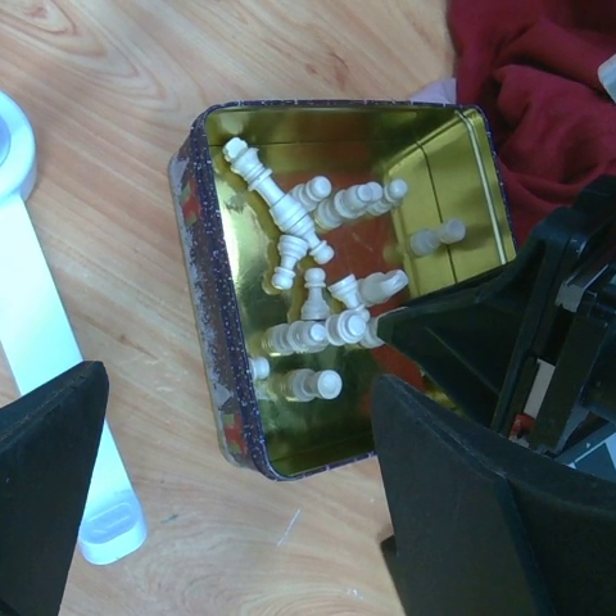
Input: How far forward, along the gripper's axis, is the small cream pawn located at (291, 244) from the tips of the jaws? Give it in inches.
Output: Close to 5.2 in.
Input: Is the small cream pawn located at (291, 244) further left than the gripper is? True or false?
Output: false
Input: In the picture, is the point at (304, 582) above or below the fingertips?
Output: The point at (304, 582) appears below the fingertips in the picture.
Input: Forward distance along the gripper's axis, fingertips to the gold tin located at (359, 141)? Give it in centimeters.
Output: Still 20.7 cm.
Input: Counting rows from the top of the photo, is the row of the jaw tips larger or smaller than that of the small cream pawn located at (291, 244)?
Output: The row number is larger for the jaw tips.
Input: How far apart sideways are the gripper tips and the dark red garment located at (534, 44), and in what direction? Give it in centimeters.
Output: 17.2 cm to the right.
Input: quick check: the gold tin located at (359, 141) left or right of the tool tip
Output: Going by the photo, right.
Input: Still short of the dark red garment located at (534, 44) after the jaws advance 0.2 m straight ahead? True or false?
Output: true
